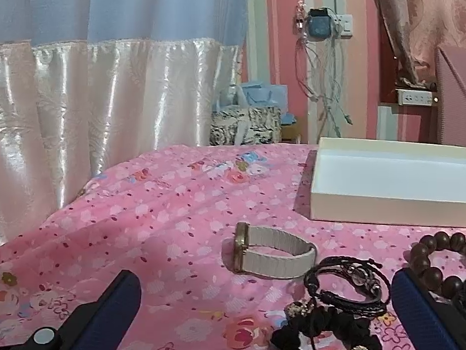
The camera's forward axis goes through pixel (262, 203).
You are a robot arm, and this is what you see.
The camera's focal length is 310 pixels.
> Output the position of the pale-strap watch relative to the camera: x, y, z in metres, axes x right, y down, z forward.
(0.017, 0.066, 0.246)
